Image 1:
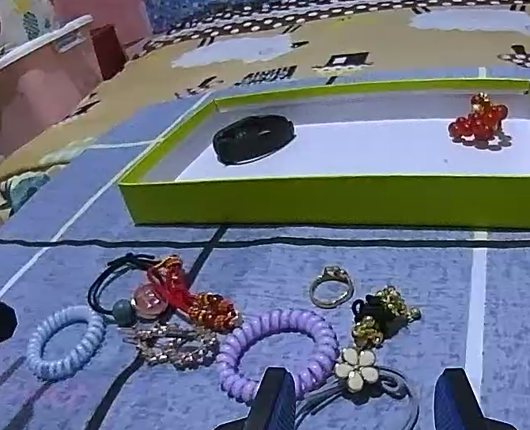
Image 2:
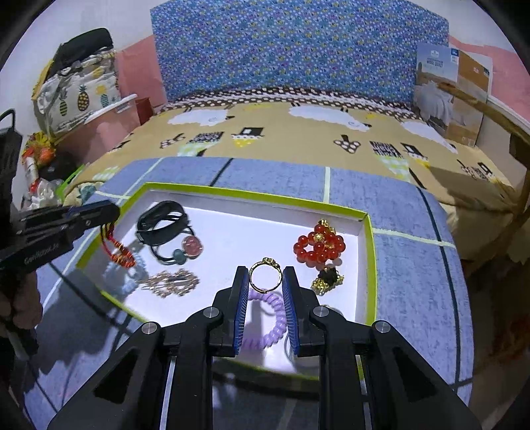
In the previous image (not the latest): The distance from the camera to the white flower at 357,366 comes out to 17.5 centimeters.
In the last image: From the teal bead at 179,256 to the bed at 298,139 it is 48.4 centimeters.
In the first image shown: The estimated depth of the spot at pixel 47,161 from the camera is 75.9 centimeters.
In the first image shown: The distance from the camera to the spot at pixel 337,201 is 26.5 centimeters.
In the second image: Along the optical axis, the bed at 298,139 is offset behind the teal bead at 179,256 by 36.0 centimeters.
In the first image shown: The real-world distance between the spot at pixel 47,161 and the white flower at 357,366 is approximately 72.5 centimeters.
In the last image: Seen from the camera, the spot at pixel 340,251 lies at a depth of 16.0 centimeters.
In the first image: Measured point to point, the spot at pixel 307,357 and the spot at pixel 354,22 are 100.9 centimeters apart.
